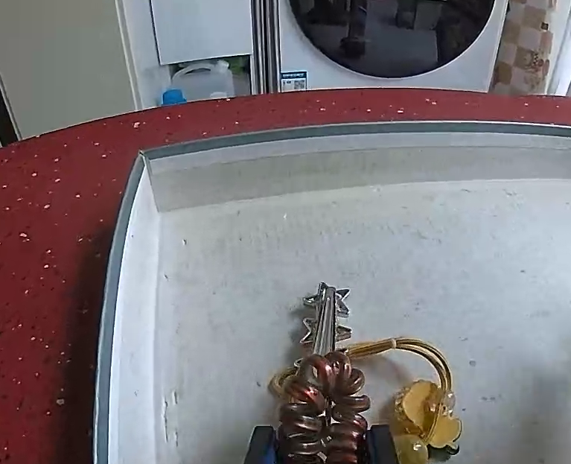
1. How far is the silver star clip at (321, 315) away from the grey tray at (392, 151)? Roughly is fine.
4 inches
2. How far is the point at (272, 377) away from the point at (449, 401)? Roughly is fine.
2 inches
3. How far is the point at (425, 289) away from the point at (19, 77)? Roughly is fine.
33 inches
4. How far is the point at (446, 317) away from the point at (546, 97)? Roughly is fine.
11 inches
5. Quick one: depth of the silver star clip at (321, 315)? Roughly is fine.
6 inches
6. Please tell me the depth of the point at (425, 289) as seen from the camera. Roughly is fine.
7 inches
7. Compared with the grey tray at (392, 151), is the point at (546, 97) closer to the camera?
nope
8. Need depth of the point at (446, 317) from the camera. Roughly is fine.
6 inches
